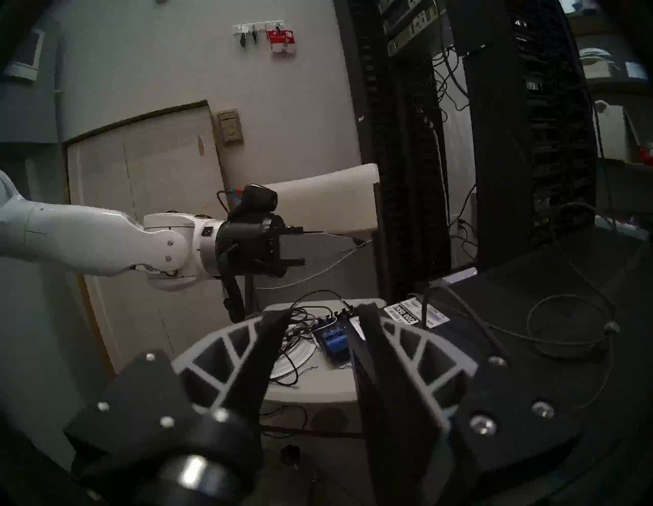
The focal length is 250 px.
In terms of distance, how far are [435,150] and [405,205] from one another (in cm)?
28.3

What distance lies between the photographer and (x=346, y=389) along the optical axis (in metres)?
0.480

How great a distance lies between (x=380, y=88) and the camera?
0.936 meters

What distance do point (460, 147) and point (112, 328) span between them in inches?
67.17

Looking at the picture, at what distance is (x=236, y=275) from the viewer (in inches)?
11.92

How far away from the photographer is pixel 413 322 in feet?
0.989

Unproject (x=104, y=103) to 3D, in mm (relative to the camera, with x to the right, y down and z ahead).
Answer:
(-880, -580, 797)

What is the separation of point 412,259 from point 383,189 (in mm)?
354

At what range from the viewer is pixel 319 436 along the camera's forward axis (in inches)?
29.31

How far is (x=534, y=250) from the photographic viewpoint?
0.433 metres

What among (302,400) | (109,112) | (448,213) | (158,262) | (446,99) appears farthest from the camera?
(448,213)

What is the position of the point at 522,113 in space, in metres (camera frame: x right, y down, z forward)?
(0.352, -0.236, 0.370)

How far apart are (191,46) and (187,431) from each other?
1.250 meters

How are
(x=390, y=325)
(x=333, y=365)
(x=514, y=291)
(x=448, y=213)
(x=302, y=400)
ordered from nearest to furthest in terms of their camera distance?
(x=390, y=325) → (x=514, y=291) → (x=302, y=400) → (x=333, y=365) → (x=448, y=213)

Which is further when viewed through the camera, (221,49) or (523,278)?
(221,49)

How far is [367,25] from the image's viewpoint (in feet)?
2.775

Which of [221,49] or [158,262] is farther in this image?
[221,49]

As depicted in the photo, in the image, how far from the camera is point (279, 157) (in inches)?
40.12

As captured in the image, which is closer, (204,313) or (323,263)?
(204,313)

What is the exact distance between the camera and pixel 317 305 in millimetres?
830

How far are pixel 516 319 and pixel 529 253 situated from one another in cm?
21.9

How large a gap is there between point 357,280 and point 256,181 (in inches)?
26.03

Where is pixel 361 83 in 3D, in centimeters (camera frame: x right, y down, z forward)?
(15.2, -65.2, 93.0)
